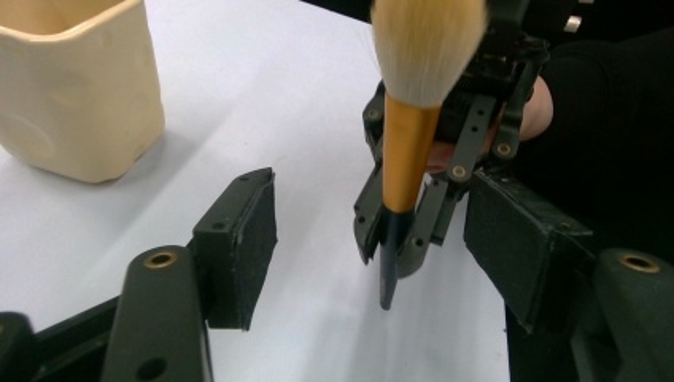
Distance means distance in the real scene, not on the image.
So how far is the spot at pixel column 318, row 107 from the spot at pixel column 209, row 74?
Roughly 116mm in a straight line.

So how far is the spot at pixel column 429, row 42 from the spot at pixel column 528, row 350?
Roughly 247mm in a straight line.

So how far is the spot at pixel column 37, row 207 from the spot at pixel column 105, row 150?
Roughly 61mm in a straight line.

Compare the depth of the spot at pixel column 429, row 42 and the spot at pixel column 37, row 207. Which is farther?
The spot at pixel column 37, row 207 is farther.

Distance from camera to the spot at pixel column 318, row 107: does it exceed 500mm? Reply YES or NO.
NO.

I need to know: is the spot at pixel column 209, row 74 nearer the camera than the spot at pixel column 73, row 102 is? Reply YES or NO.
NO.

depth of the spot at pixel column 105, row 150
The spot at pixel column 105, row 150 sits about 220mm away.

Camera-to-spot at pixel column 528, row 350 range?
It's about 240mm away.

